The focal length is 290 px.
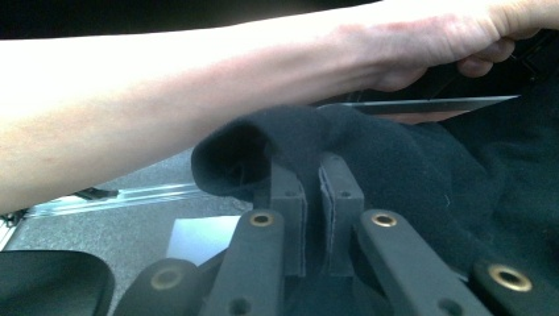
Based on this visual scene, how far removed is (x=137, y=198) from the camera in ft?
3.91

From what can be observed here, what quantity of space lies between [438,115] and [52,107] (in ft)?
0.94

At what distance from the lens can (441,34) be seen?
0.16 meters

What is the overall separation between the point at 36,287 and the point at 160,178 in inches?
45.37

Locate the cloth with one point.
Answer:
(409, 171)

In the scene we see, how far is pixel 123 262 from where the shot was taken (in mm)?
985

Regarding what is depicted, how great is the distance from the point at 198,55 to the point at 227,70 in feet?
0.06

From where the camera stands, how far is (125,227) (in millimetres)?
1090

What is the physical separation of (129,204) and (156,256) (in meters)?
0.29

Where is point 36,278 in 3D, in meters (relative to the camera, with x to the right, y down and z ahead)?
(-0.160, 0.080, 0.188)

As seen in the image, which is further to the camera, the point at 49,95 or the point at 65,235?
the point at 65,235

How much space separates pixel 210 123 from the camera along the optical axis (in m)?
0.17

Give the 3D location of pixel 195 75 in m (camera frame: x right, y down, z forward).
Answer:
(-0.045, -0.044, 0.156)

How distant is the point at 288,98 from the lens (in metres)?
0.18

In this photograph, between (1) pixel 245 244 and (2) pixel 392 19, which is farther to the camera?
(2) pixel 392 19

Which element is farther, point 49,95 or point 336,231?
point 49,95

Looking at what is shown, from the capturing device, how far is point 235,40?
162 millimetres

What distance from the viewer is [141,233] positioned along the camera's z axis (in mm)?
1070
